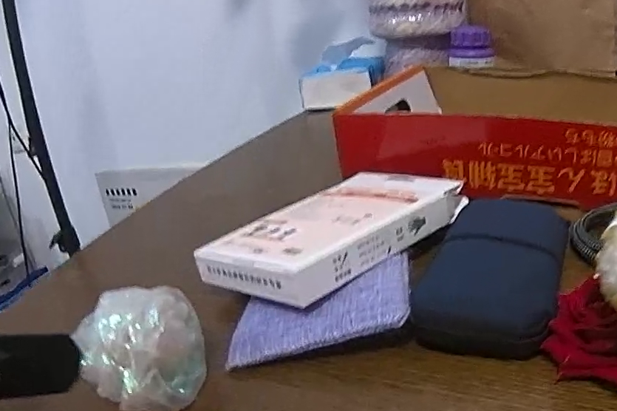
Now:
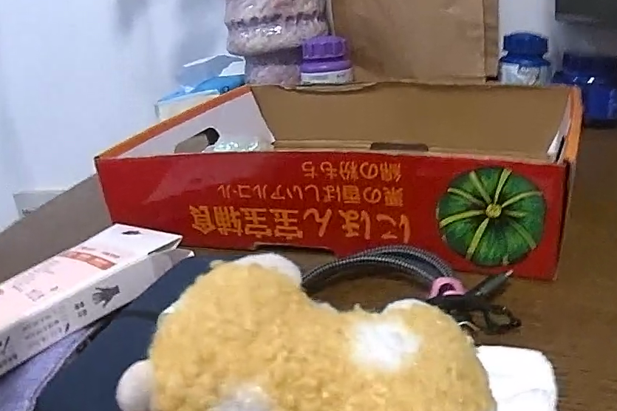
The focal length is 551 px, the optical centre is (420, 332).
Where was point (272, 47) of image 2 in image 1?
[422, 32]
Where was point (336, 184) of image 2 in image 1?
[593, 149]
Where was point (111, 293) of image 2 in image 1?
[420, 223]
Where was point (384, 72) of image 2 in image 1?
[526, 61]
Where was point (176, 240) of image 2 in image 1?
[458, 185]
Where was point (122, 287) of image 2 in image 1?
[427, 219]
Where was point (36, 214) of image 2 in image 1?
[208, 171]
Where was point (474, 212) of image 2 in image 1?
out of view
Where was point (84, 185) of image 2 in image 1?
[247, 148]
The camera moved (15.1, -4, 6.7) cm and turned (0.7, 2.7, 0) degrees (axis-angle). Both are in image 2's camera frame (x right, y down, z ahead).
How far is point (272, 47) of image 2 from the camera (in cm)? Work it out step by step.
Match in image 1: (422, 32)
Lens distortion: too large to triangulate
Depth ≈ 58.7 cm
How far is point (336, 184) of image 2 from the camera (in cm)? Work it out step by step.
Match in image 1: (593, 149)
Lens distortion: too large to triangulate
Depth ≈ 29.7 cm
